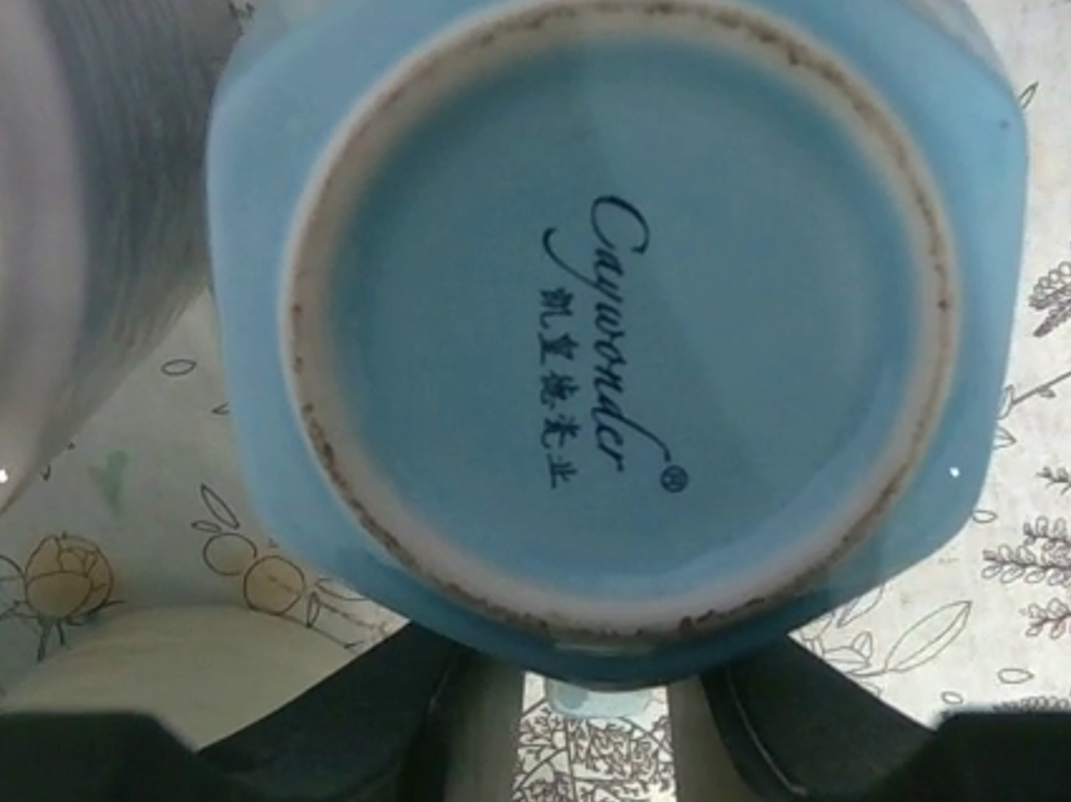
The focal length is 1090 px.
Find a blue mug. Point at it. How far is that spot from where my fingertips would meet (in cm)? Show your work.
Where the fingertips would meet: at (600, 545), depth: about 14.9 cm
Blue mug: at (614, 147), depth: about 7.2 cm
Forward = object depth - fingertip depth = 7.2 - 14.9 = -7.7 cm
Right of the fingertips: about 0.2 cm
Down from the fingertips: about -3.6 cm
Distance = sqrt(forward^2 + right^2 + down^2) = sqrt((-7.7)^2 + 0.2^2 + (-3.6)^2) = 8.5 cm
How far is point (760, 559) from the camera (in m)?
0.08
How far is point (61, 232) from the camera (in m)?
0.10
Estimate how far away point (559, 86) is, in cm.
7.0
